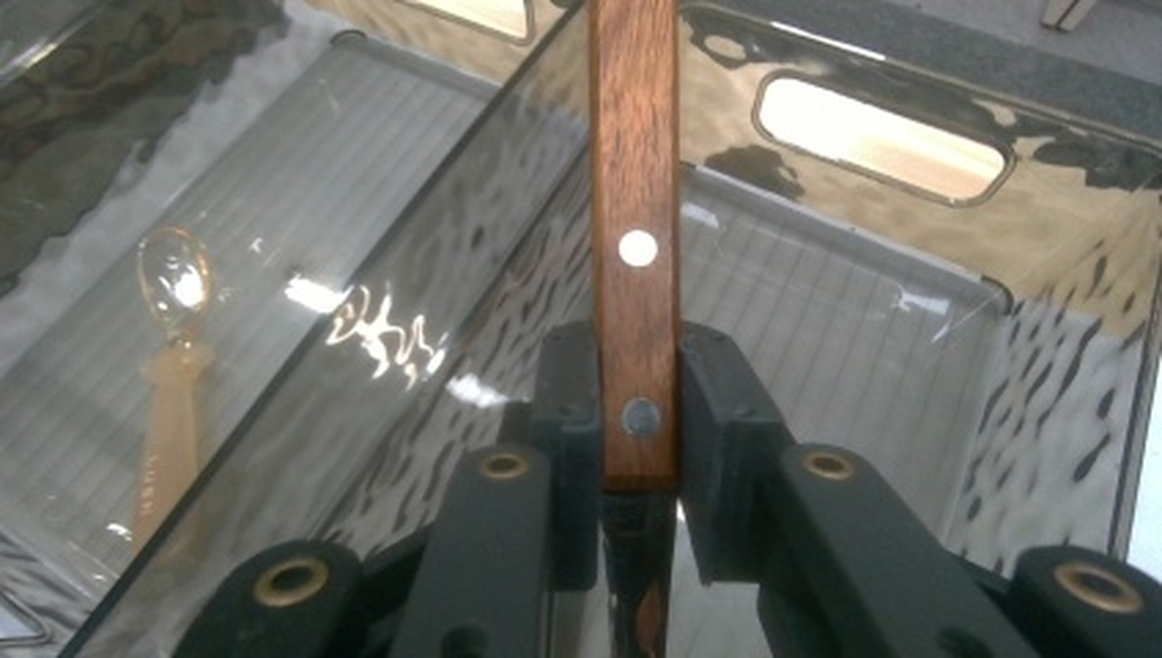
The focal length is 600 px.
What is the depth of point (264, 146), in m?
0.275
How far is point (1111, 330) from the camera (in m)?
0.158
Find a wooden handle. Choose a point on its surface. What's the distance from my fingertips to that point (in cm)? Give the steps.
Where the fingertips would meet: pixel (627, 364), depth: about 11.2 cm
Wooden handle: pixel (650, 308), depth: about 8.8 cm
Ahead = object depth - fingertip depth = 8.8 - 11.2 = -2.4 cm
Right of the fingertips: about 0.2 cm
Down from the fingertips: about -1.0 cm
Straight-line distance = sqrt(ahead^2 + right^2 + down^2) = sqrt((-2.4)^2 + 0.2^2 + (-1.0)^2) = 2.6 cm
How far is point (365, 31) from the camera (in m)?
0.301
